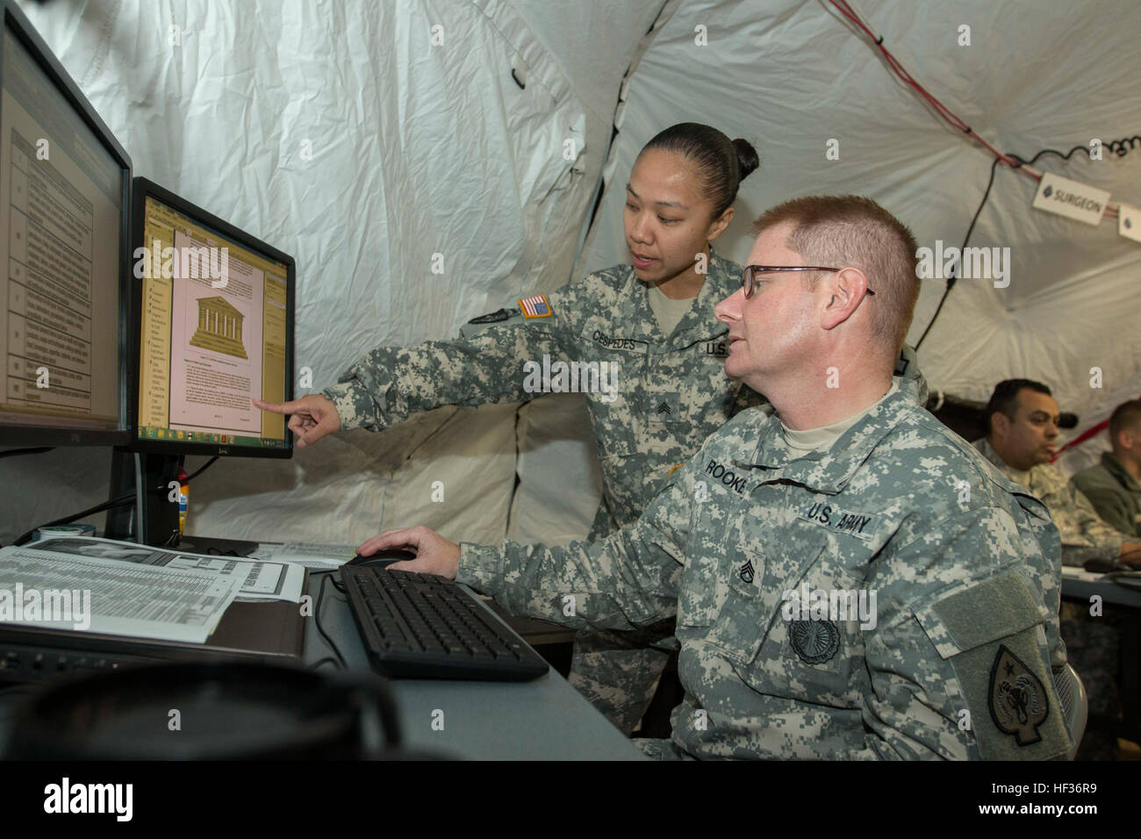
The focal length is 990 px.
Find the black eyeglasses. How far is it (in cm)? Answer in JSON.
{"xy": [765, 268], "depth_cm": 119.4}
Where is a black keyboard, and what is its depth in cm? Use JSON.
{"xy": [433, 630], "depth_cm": 90.5}
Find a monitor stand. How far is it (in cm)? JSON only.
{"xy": [151, 501], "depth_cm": 119.5}
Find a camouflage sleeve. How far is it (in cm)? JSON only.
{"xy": [961, 649], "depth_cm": 88.9}
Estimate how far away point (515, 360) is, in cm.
168.4
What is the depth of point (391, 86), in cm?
156.9
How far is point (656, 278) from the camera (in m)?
1.762
